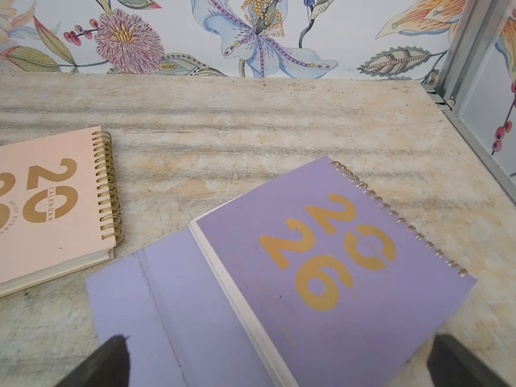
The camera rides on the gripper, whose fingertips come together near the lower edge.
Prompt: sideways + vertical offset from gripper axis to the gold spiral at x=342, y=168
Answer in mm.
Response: right: 56; down: 26

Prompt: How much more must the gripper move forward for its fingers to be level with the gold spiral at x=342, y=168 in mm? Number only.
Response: 195

